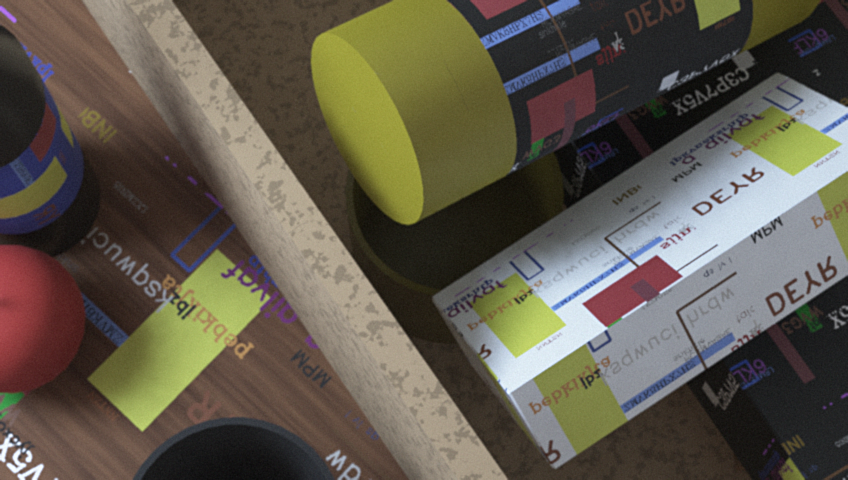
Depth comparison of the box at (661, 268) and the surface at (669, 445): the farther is the surface at (669, 445).
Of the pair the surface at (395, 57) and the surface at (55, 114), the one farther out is the surface at (55, 114).
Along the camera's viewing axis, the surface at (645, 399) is 573 mm out.
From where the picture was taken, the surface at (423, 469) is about 627 mm away.
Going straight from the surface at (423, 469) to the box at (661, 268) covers 130 mm.
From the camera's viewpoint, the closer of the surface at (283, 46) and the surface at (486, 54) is the surface at (486, 54).
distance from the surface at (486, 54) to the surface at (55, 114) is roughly 205 mm
